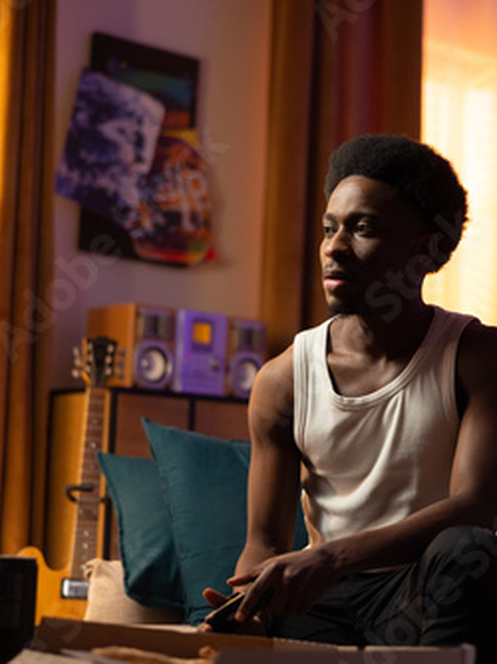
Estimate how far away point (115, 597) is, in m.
2.69
